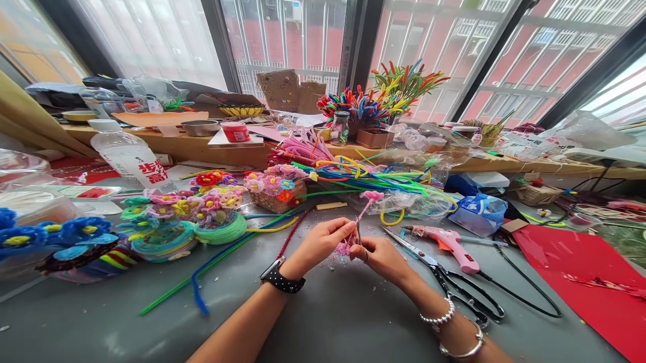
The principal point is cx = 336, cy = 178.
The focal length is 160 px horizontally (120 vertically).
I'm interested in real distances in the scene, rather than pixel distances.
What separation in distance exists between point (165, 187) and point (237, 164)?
0.24 meters

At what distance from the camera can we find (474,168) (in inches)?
22.53

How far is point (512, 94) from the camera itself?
1000 millimetres

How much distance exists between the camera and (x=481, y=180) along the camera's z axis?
53.9 centimetres

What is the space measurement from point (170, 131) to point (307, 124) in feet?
1.56

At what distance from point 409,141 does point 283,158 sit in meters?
0.40

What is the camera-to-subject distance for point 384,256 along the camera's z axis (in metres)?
0.22

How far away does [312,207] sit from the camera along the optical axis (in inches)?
16.18

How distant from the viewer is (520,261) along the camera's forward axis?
0.33 metres

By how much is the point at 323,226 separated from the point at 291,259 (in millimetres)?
66

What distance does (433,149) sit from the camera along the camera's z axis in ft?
1.75

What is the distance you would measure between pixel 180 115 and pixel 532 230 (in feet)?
3.52

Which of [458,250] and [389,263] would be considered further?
[458,250]

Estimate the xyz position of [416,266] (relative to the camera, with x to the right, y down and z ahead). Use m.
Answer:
(0.146, 0.212, 0.291)

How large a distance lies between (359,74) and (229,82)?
714 millimetres

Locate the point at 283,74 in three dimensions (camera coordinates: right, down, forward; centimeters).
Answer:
(-29.6, -77.2, 88.2)

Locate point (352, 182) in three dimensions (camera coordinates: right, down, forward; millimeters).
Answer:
(38, 10, 403)

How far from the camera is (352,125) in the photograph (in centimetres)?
57.0

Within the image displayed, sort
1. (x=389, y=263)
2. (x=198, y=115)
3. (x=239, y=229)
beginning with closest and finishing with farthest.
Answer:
(x=389, y=263), (x=239, y=229), (x=198, y=115)

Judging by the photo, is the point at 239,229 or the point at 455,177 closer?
the point at 239,229

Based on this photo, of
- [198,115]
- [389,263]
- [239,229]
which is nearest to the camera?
[389,263]

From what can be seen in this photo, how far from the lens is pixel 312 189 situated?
502 millimetres
